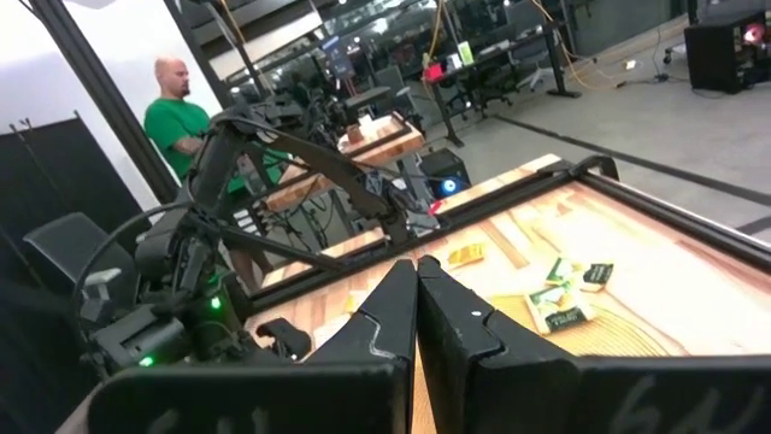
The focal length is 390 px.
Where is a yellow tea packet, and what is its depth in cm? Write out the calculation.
Location: (558, 305)
Opposite edges: (533, 317), (584, 298)
Size in pixels = √((584 - 533)² + (317 - 298)²) = 54 px
Real size ≈ 6.5 cm
Distance from the camera = focal length · real size / size in pixels = 390 · 6.5 / 54 = 46.9 cm
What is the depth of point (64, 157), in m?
2.77
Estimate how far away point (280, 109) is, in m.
0.55
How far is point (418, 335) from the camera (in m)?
0.09
